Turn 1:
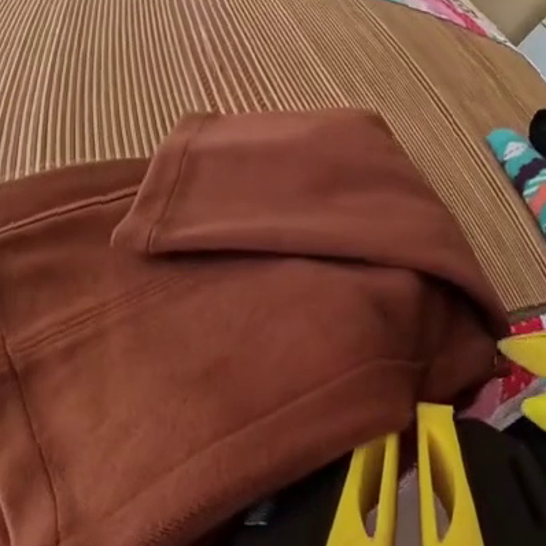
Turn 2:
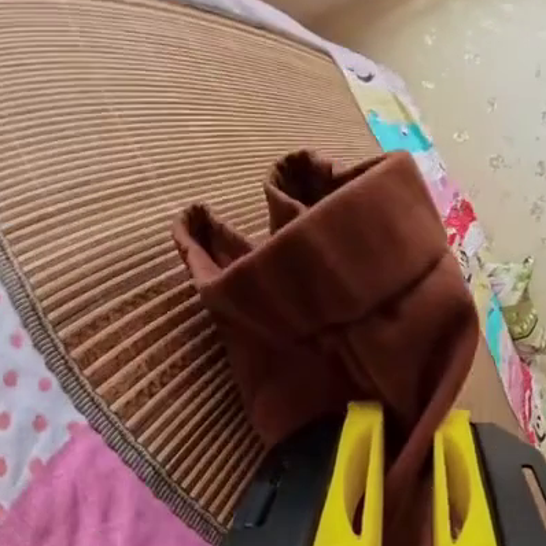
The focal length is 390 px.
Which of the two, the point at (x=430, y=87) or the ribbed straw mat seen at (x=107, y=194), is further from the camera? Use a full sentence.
Given the point at (x=430, y=87) and the ribbed straw mat seen at (x=107, y=194), the farther one from the lens is the point at (x=430, y=87).
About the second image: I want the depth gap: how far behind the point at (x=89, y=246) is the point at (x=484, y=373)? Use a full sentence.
From the viewpoint, the point at (x=484, y=373) is farther than the point at (x=89, y=246) by approximately 564 millimeters.
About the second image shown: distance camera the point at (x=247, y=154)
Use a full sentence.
The distance from the camera to the point at (x=247, y=154) comes out to 502 millimeters.
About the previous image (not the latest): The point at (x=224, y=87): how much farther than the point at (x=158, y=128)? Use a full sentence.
With the point at (x=158, y=128) set to zero depth, the point at (x=224, y=87) sits at 68 millimeters.
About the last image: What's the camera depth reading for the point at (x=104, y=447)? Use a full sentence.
The range from the camera to the point at (x=104, y=447) is 223 millimeters.
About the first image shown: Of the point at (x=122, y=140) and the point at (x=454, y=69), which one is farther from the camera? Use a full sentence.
Between the point at (x=454, y=69) and the point at (x=122, y=140), the one lying at greater depth is the point at (x=454, y=69).
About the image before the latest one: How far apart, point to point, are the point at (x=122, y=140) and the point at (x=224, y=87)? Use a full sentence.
The vector from the point at (x=122, y=140) to the point at (x=224, y=87) has a length of 149 millimeters.
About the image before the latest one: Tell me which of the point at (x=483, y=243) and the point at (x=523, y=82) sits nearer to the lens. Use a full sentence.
Between the point at (x=483, y=243) and the point at (x=523, y=82), the one closer to the camera is the point at (x=483, y=243).
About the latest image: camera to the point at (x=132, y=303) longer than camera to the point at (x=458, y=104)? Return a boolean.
false
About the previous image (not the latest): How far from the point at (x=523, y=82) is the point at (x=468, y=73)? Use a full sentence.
Going straight from the point at (x=468, y=73) to the point at (x=523, y=82) covers 315 millimeters.
